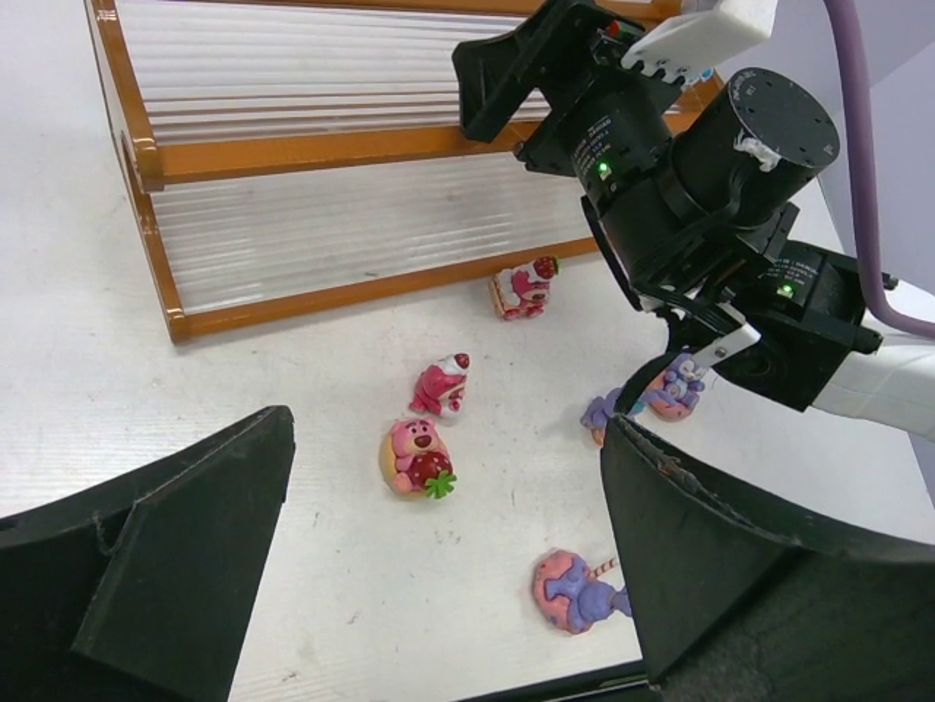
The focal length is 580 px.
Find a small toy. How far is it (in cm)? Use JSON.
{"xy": [417, 468], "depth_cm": 42.2}
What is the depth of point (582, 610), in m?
0.440
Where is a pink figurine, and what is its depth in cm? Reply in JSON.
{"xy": [440, 386], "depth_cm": 44.9}
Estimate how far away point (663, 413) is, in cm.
57.7
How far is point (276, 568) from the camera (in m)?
0.403
